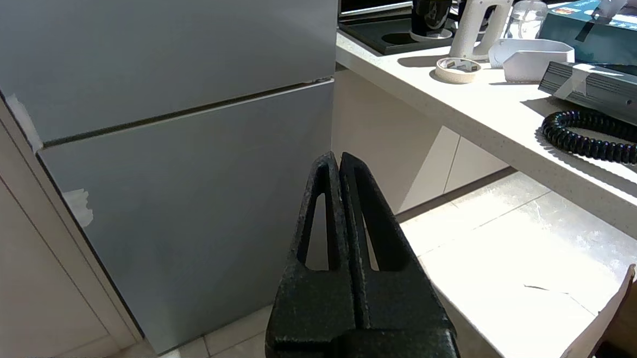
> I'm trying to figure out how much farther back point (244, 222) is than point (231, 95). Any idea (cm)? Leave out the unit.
20.1
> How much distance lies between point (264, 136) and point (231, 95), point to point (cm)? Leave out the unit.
12.4
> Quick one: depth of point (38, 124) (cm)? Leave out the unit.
53.9
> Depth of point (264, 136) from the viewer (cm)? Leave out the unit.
76.2
